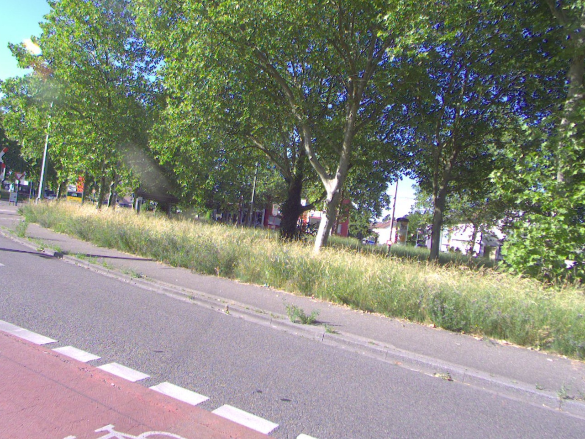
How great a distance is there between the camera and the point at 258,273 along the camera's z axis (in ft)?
37.0

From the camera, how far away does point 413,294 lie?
916 cm

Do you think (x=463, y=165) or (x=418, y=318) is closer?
(x=418, y=318)

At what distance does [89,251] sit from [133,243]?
1324 mm

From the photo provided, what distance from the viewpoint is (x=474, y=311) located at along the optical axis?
807cm

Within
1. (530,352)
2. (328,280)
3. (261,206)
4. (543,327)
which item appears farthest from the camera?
(261,206)

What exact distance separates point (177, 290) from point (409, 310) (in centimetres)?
456

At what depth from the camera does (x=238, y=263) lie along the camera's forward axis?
1193cm

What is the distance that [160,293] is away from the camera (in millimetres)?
8999

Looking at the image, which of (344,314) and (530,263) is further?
(530,263)

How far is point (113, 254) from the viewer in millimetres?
13512

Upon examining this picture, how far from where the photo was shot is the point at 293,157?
112 ft

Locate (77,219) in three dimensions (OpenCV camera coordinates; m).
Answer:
(-8.61, 0.01, 17.30)

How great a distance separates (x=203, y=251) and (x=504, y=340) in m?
7.33

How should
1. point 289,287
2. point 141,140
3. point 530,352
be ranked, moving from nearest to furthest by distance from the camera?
point 530,352, point 289,287, point 141,140

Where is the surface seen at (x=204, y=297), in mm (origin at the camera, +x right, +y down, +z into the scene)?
(-1733, 1465, 8674)

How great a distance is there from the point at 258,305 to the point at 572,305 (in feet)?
17.3

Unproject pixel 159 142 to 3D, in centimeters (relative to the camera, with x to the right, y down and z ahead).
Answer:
(-845, -471, 2796)

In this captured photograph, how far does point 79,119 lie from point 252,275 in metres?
16.0

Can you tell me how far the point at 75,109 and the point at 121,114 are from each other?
264 centimetres

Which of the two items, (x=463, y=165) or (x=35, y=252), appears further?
(x=463, y=165)

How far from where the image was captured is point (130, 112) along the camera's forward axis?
25818mm

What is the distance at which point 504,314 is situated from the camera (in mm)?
8132
